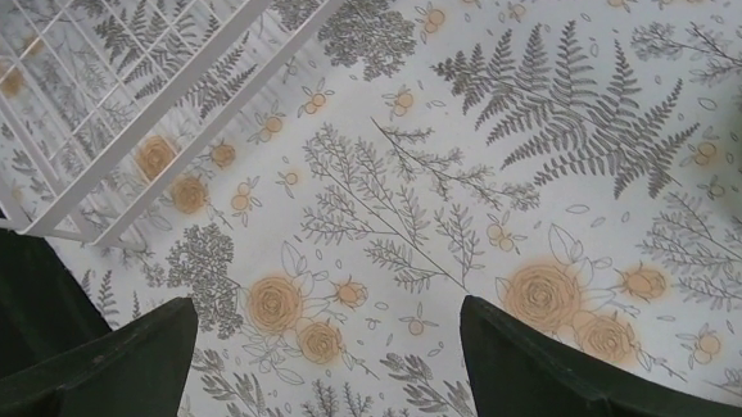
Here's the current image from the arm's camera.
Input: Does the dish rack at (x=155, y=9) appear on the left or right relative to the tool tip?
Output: From what I can see, left.
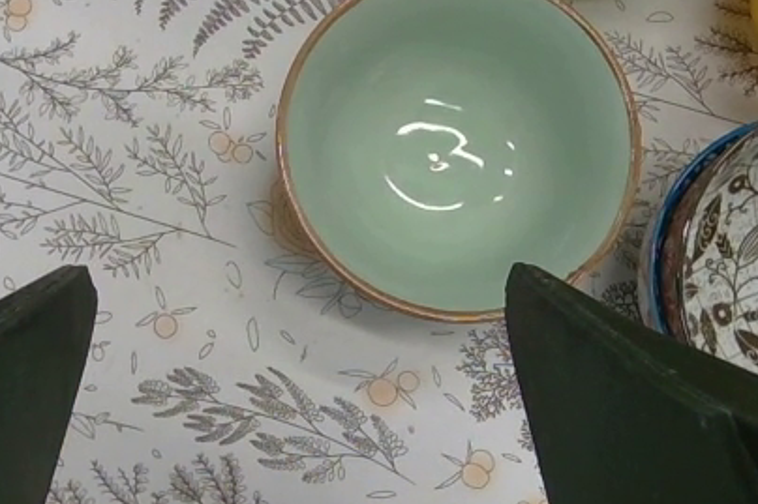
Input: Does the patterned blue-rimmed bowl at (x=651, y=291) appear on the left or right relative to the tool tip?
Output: From what I can see, right.
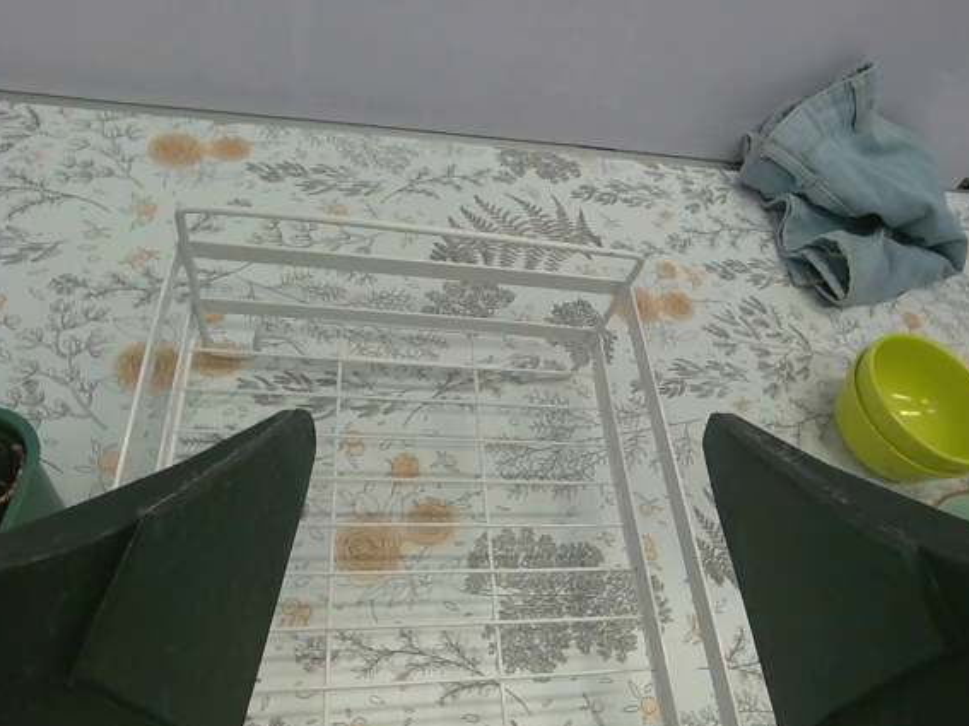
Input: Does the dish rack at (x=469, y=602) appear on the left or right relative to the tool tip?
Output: From what I can see, left.
